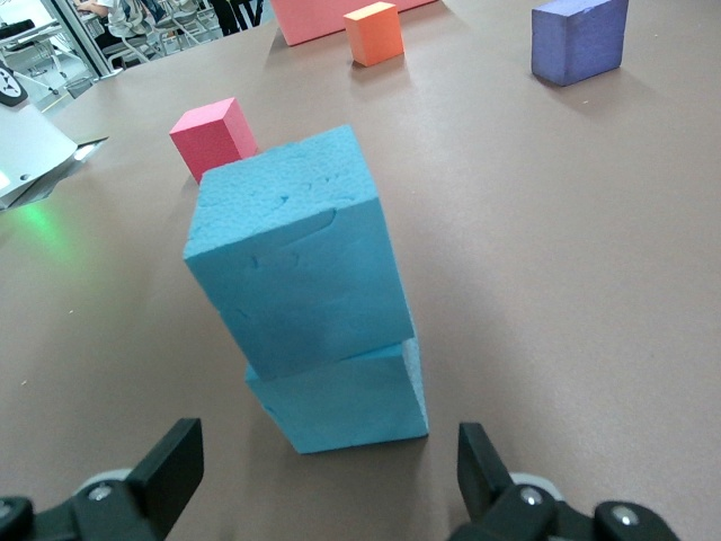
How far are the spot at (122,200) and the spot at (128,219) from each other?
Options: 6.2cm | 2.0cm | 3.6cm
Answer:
6.2cm
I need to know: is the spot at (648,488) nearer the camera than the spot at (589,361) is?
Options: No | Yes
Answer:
Yes
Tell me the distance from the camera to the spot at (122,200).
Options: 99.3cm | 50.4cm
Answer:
50.4cm
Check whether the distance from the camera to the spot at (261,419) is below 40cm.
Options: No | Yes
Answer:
Yes
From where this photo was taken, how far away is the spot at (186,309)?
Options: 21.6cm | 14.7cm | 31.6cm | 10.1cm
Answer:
31.6cm
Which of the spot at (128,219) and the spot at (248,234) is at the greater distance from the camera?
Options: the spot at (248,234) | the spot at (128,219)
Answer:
the spot at (128,219)
